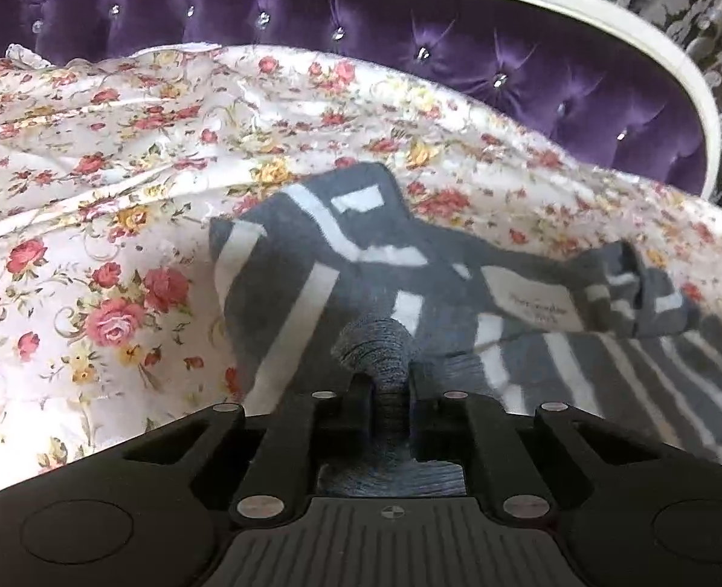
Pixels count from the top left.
Give me the depth of the grey-and-white striped garment at column 337, row 267. A rough figure will do. 22 centimetres.
I want to know how far the spot at pixel column 248, row 350 is from the camera. A rough figure will do. 17 centimetres.
Locate a floral bedspread and estimate the distance from the camera (cm). column 65, row 182, 24 centimetres
between the spot at pixel column 509, row 66 and the spot at pixel column 397, row 152 which is further from camera The spot at pixel column 509, row 66.
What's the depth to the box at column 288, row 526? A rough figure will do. The camera can't see the box from here.
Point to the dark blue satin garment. There isn't a dark blue satin garment in this view.
